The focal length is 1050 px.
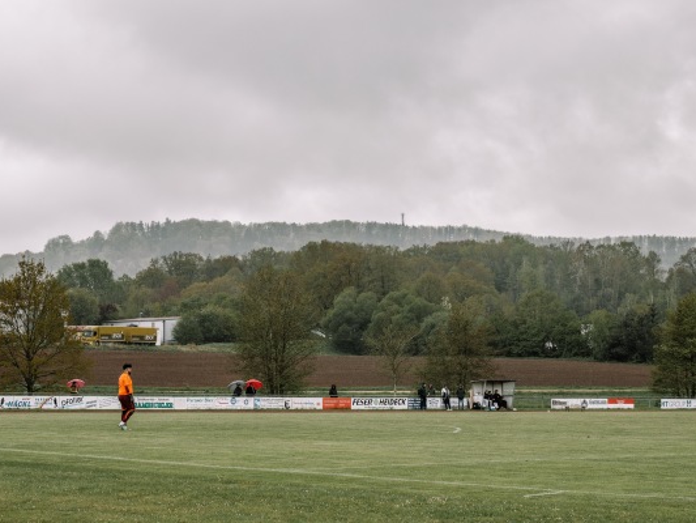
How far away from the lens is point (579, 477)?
22.6 m

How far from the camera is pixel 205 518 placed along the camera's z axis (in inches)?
633

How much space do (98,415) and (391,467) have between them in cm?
3776

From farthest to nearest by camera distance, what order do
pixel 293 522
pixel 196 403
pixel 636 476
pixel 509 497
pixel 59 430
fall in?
pixel 196 403 → pixel 59 430 → pixel 636 476 → pixel 509 497 → pixel 293 522

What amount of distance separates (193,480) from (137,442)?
34.5 feet

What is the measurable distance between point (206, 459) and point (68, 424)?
62.7ft

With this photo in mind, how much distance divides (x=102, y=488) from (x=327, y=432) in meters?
21.6

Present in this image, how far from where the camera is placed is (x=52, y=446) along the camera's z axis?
2867 centimetres

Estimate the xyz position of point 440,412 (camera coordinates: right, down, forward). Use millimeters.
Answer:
(6482, 10548, 73716)

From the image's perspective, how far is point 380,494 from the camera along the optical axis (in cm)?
1882

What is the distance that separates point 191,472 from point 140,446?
740 centimetres

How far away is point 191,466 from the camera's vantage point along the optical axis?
2347 cm

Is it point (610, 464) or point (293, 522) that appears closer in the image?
point (293, 522)

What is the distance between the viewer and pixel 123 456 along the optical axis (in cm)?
2546

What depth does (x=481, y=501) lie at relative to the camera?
18151mm

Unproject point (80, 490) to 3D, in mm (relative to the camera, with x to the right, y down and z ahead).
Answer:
(-4798, 4108, 18870)

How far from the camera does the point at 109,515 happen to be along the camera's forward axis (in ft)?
53.1

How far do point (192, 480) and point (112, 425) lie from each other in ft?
72.1

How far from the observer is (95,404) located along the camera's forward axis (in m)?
72.5

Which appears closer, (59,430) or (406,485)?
(406,485)

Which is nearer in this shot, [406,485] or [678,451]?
[406,485]

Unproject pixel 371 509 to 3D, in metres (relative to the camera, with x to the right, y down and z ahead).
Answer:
(0.38, 4.01, 17.06)

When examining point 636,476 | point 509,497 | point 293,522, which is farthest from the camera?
point 636,476
